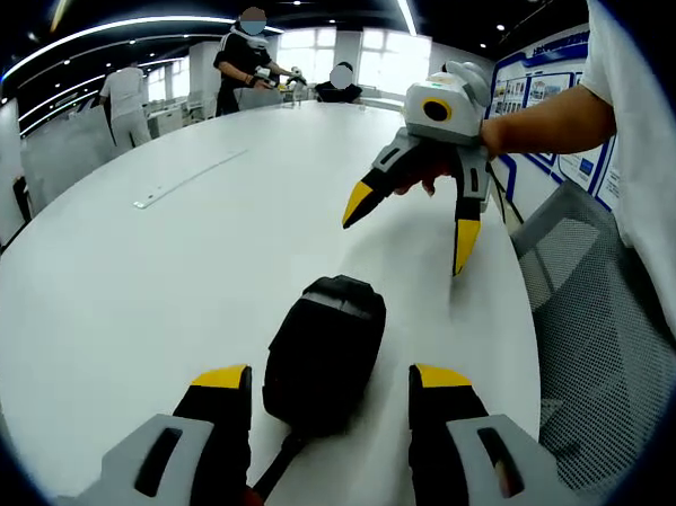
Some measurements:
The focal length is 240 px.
- pixel <515, 285> distance to camera: 25 cm.
- pixel <391, 207> camera distance: 36 cm.
- closer to viewer pixel <515, 272> vs pixel <224, 336>: Pixel <224, 336>.
- range to pixel <449, 281>: 25 cm.
- pixel <177, 215> z distance from camera: 30 cm.
- pixel <391, 207> / pixel <515, 272> distance: 21 cm.
- measured depth of pixel <365, 165>: 50 cm.
- point-to-point distance pixel <449, 281>–pixel <365, 165>: 34 cm.
